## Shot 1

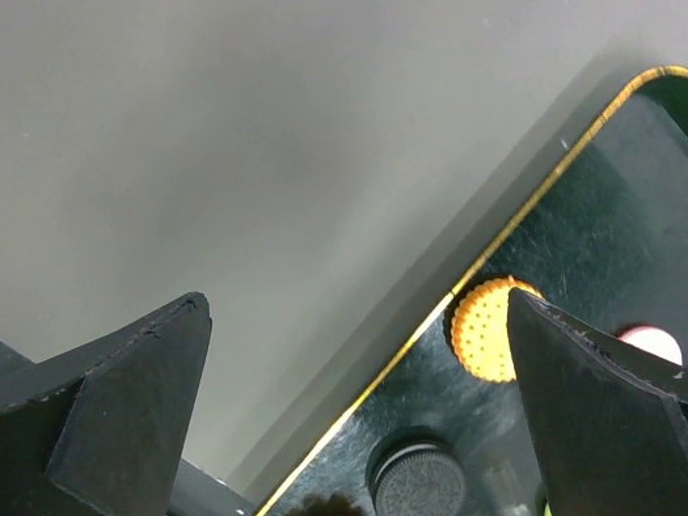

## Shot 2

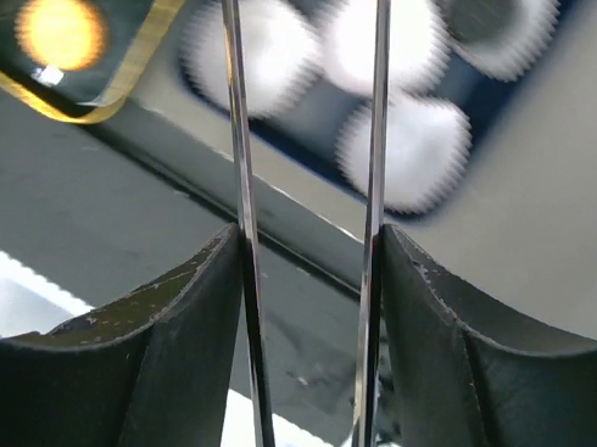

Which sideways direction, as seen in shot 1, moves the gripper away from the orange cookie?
left
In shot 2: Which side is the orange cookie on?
left
